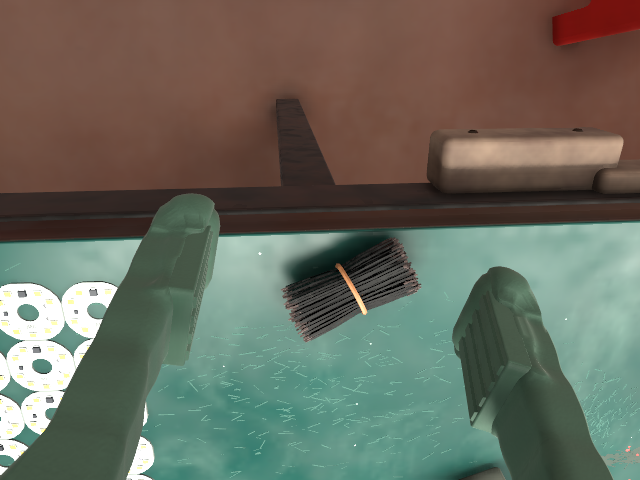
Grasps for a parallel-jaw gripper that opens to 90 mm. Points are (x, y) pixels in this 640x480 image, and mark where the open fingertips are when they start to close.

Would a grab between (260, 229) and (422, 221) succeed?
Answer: No

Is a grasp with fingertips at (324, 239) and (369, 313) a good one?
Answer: Yes

